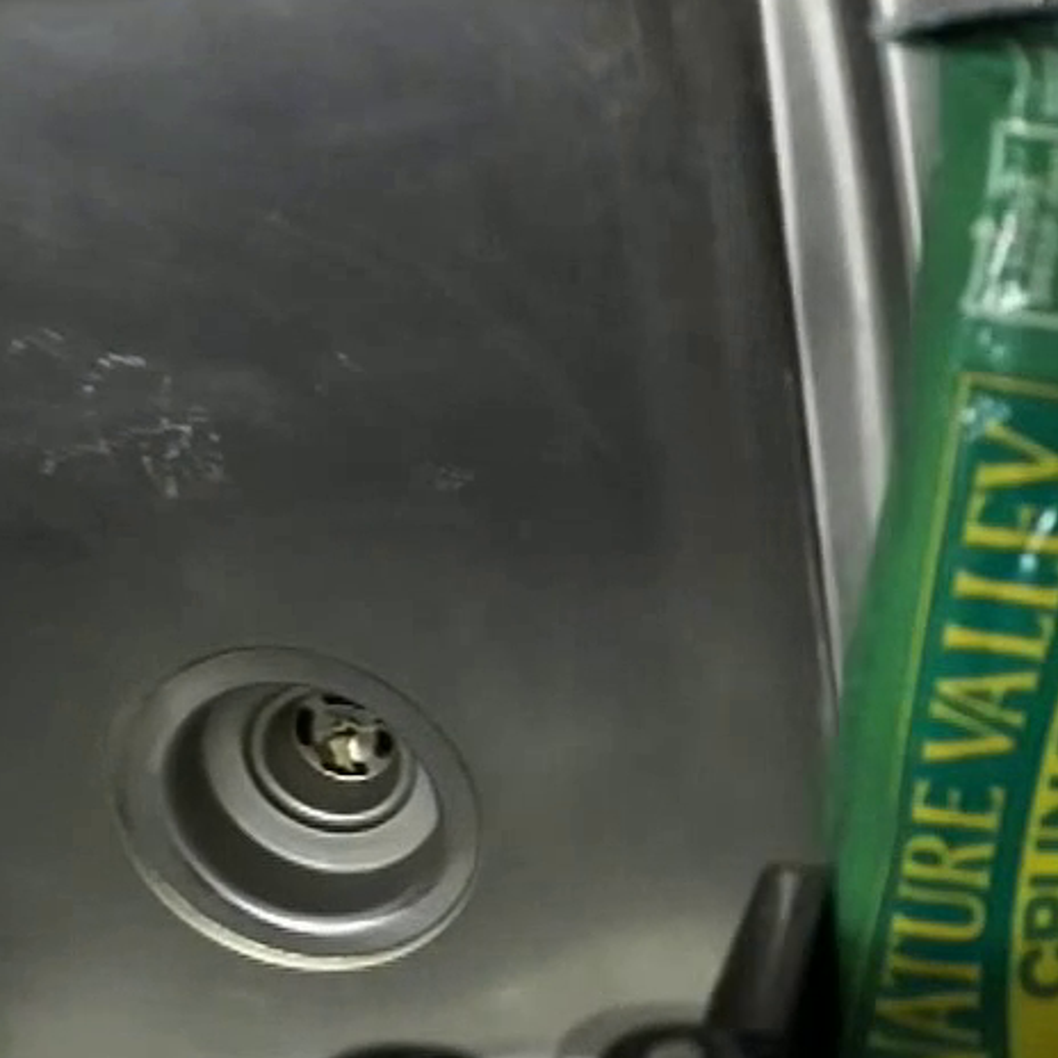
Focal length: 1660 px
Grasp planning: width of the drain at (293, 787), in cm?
I'd put it at 11.4 cm.
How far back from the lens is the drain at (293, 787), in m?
Roughly 0.540 m.
